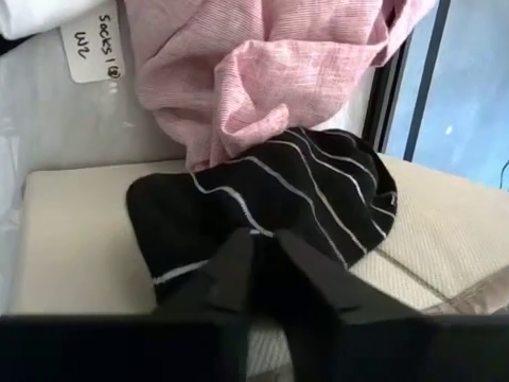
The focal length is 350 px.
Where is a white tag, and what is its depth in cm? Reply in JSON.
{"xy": [92, 42], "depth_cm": 22.0}
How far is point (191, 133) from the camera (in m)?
0.208
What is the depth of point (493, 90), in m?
1.824
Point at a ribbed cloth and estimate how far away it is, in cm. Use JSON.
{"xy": [252, 65], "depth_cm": 17.1}
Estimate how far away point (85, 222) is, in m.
0.173
